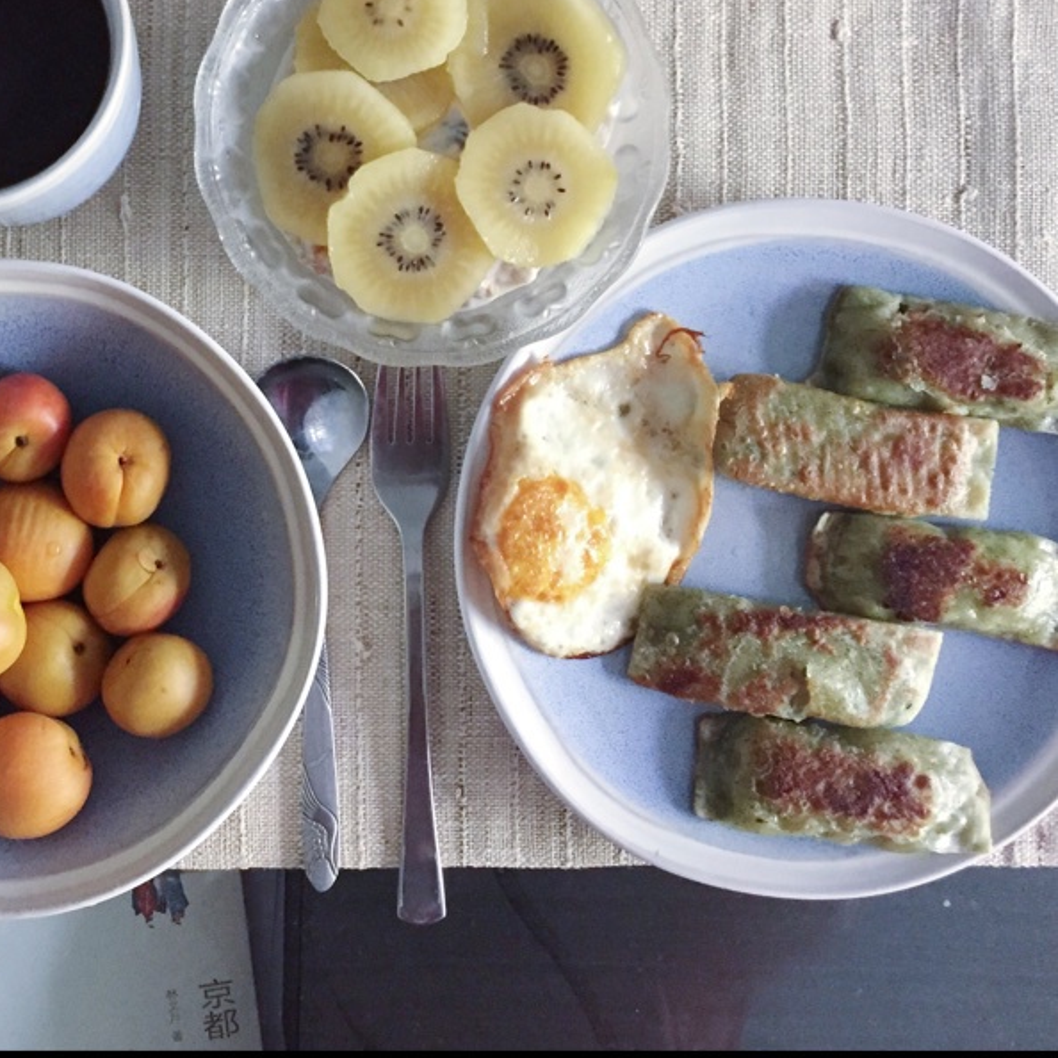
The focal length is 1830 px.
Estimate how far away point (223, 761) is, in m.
0.570
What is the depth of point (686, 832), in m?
0.604
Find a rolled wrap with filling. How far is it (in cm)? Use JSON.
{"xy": [781, 658], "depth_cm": 60.1}
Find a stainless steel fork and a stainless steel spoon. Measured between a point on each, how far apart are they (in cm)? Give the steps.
Stainless steel fork: at (414, 506), depth ≈ 60.6 cm
Stainless steel spoon: at (321, 453), depth ≈ 60.8 cm
Offset across the image ≈ 3.5 cm
Depth offset = 60.8 − 60.6 = 0.2 cm
Total distance = √(offset across the image² + depth offset²) = √(3.5² + 0.2²) = 3.5 cm
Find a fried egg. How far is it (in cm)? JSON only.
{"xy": [595, 487], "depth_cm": 61.1}
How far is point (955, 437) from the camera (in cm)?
60.4
